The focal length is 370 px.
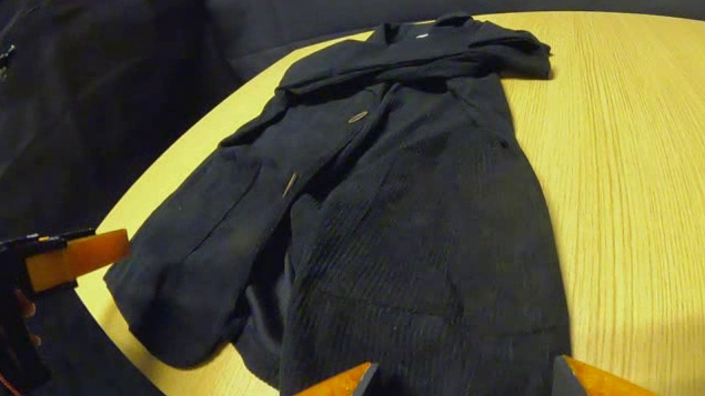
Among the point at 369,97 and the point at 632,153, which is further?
the point at 369,97

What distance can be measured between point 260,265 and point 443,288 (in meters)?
0.120

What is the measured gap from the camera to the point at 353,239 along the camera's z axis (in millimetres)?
213

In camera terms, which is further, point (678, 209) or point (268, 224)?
point (268, 224)

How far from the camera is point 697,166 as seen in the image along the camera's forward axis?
164 mm

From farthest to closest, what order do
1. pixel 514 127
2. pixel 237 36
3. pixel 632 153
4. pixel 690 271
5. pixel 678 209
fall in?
pixel 237 36, pixel 514 127, pixel 632 153, pixel 678 209, pixel 690 271

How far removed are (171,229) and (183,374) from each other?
0.559 feet

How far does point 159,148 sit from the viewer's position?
3.023ft

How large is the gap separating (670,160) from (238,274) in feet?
1.026

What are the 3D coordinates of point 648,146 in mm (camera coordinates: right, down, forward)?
(204, -51, 196)

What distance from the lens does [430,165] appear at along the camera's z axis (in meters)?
0.261

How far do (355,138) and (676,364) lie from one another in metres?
0.290

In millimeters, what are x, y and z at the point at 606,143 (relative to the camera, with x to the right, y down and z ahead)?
(178, -52, 216)

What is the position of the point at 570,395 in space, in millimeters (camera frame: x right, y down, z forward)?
(76, 83, 98)

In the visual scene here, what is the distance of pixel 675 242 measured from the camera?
0.137 metres

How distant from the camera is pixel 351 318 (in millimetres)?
175

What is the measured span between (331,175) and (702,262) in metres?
0.259

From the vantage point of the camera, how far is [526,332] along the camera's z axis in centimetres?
14.2

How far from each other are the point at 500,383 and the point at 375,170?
0.615 ft

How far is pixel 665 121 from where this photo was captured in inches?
8.21

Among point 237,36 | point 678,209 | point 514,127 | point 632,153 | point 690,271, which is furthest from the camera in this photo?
point 237,36

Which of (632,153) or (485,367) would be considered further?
(632,153)

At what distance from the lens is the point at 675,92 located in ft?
0.759
